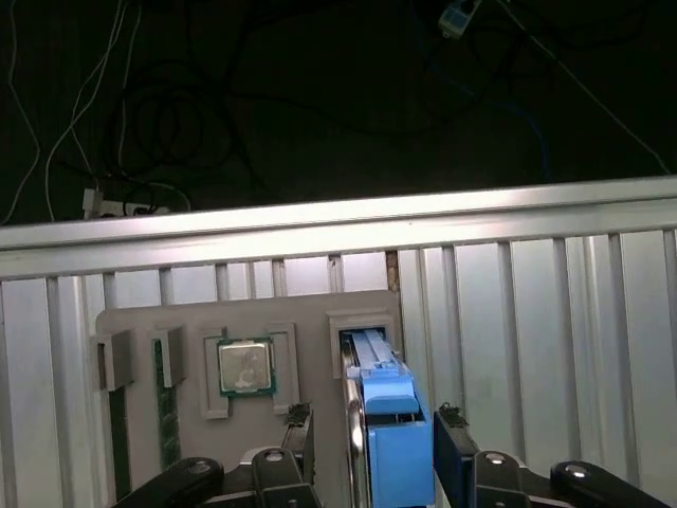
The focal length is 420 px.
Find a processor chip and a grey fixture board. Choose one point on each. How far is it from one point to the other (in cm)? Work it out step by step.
Processor chip: pixel (245, 362), depth ≈ 26.8 cm
Grey fixture board: pixel (219, 428), depth ≈ 28.0 cm
Offset across the image ≈ 5.1 cm
Depth offset = 28.0 - 26.8 = 1.2 cm
Straight-line distance = √(offset across the image² + depth offset²) = √(5.1² + 1.2²) = 5.2 cm
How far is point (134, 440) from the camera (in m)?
0.278
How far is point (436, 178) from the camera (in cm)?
110.5
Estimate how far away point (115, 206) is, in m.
1.113
